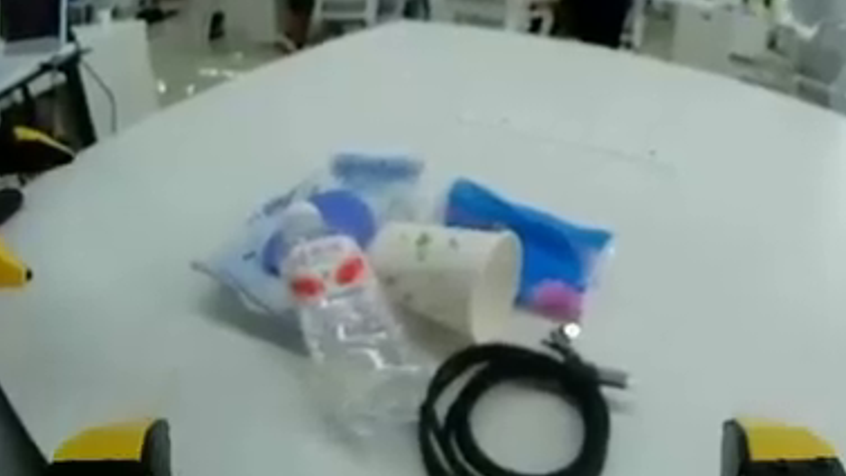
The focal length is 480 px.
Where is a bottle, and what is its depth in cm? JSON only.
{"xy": [369, 373], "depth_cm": 23.2}
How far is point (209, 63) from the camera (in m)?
3.740
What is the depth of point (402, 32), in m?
1.087
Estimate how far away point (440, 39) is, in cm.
102.7
